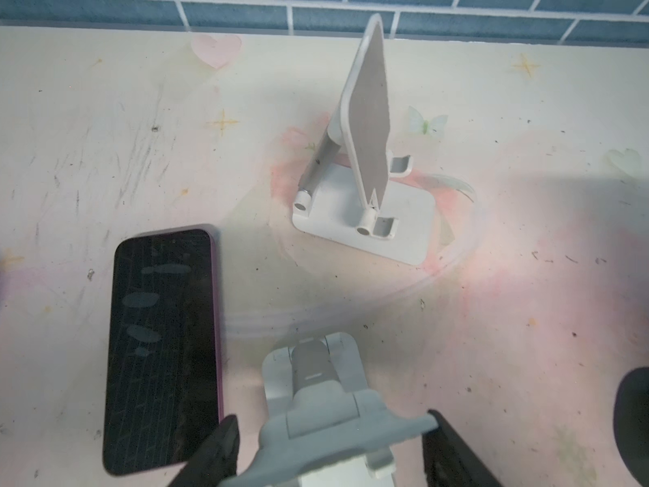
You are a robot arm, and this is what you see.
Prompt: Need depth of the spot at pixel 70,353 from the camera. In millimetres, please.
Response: 188 mm

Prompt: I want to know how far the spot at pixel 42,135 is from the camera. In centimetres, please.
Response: 26.0 cm

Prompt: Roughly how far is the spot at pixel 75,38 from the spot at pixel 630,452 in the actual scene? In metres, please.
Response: 0.590 m

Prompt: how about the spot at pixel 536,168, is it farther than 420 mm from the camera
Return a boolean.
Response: false

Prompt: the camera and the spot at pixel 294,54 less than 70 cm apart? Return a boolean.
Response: true

